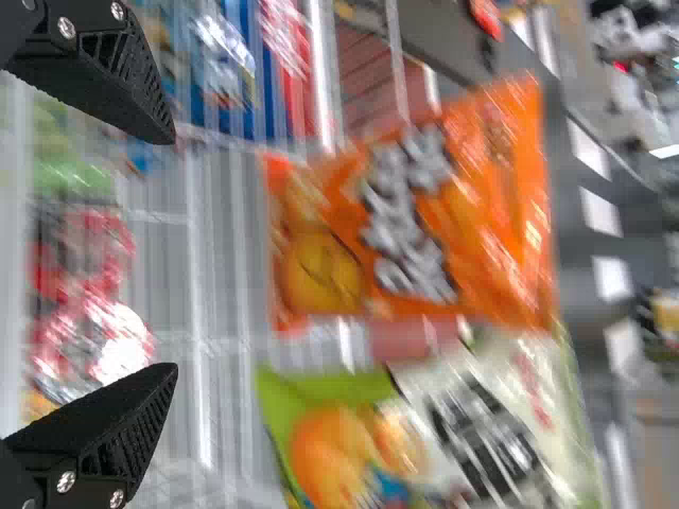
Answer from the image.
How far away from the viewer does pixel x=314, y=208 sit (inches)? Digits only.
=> 12.6
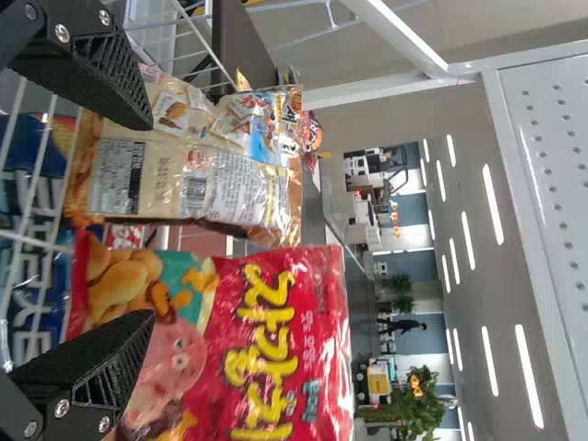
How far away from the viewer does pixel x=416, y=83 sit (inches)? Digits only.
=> 14.1
